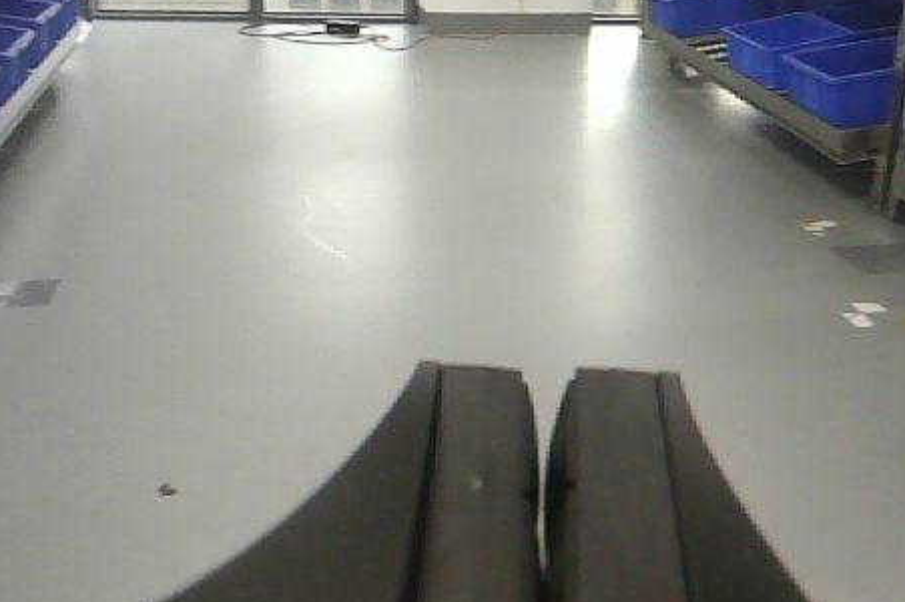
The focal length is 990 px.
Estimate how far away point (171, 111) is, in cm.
353.8
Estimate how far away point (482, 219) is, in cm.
261.9
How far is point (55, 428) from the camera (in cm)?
165.9
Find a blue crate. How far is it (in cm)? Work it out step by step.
Position in the image: (747, 49)
Edge pixels: (729, 62), (855, 35)
Size in pixels = sqrt((855 - 729)^2 + (62 - 35)^2) = 129 px
Physical size: about 42.2 cm
Depth = focal length * physical size / size in pixels = 990 * 42.2 / 129 = 323.9 cm
